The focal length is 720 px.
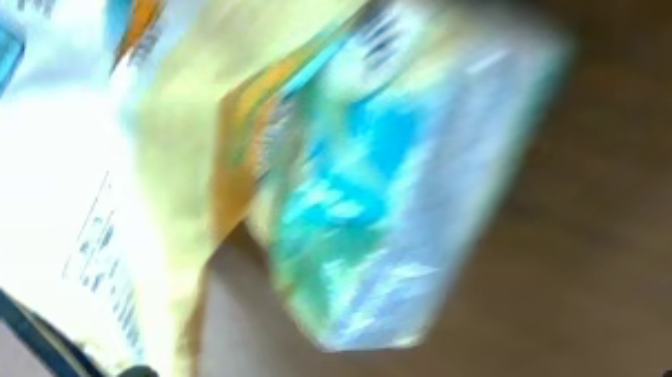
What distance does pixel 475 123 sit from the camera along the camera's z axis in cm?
12.4

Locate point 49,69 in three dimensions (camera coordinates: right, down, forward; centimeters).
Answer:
(-6.9, -2.9, 18.1)

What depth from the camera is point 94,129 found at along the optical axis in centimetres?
18.0

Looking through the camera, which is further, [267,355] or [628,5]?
[267,355]

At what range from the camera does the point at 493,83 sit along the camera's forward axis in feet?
0.390

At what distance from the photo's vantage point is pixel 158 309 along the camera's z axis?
17.4 cm

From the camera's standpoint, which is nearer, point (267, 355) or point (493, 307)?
point (493, 307)

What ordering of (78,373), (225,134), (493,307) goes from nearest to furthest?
(225,134)
(493,307)
(78,373)

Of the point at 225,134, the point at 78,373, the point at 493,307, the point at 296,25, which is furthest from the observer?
the point at 78,373

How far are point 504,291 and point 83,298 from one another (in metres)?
0.111

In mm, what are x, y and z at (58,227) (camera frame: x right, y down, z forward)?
(-72, 10, 197)

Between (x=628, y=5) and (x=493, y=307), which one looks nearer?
(x=628, y=5)

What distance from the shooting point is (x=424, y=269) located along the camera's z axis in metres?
0.143

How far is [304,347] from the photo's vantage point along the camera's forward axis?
0.707 feet

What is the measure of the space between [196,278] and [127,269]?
0.023m

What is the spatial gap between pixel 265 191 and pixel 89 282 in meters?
0.070

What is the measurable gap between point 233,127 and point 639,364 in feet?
0.333

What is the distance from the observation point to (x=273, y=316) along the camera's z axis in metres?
0.219

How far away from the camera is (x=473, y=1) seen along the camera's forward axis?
0.118 m

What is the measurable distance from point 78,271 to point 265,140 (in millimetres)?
80

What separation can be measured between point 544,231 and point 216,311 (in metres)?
0.116

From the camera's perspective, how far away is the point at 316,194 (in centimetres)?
14.3

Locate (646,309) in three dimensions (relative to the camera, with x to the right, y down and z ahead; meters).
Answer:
(0.067, 0.026, 0.150)
